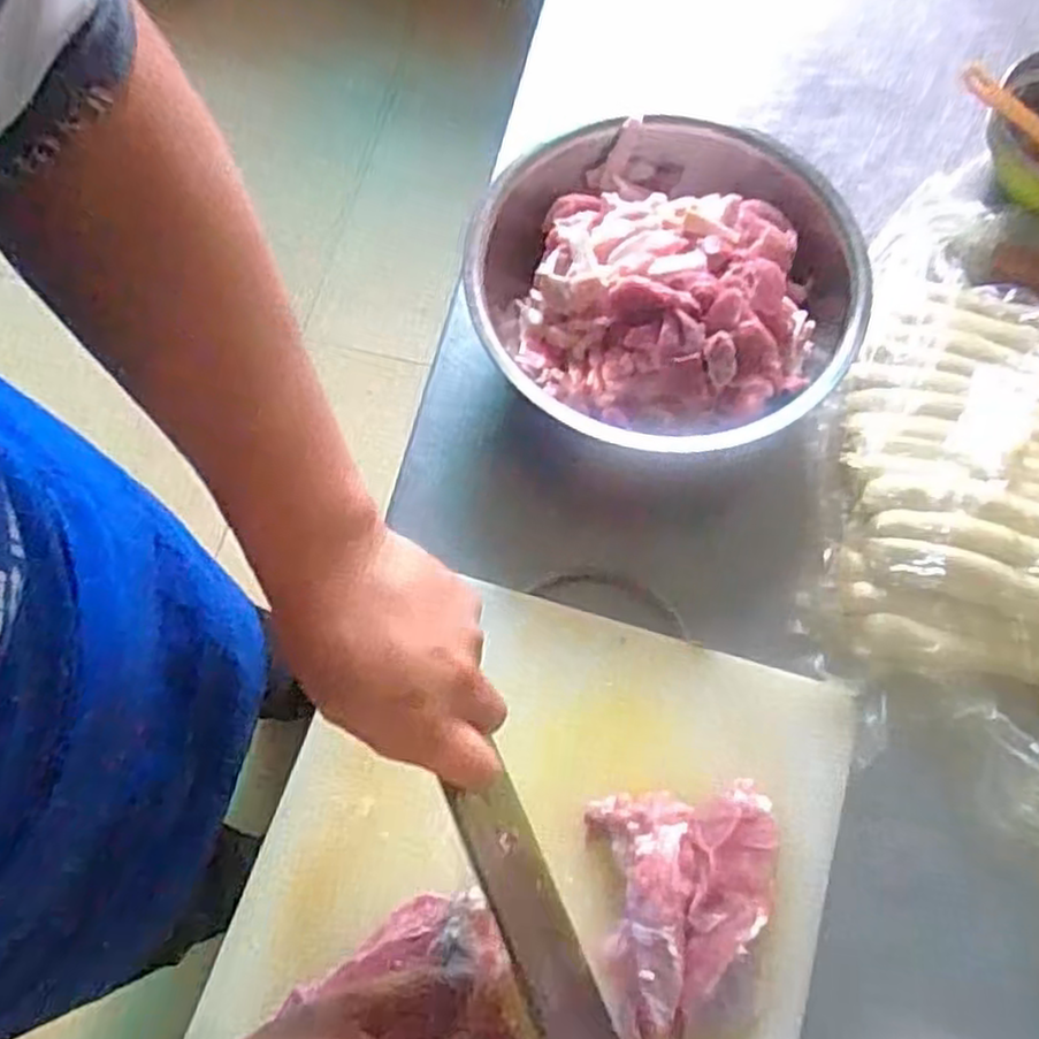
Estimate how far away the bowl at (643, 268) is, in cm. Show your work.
Opposite edges: (464, 289), (872, 289)
True size: about 27.7 cm
Size in pixels = 872 - 464 = 408 px
Focal length: about 840 px
Distance = focal length * true size / size in pixels = 840 * 27.7 / 408 = 57.0 cm
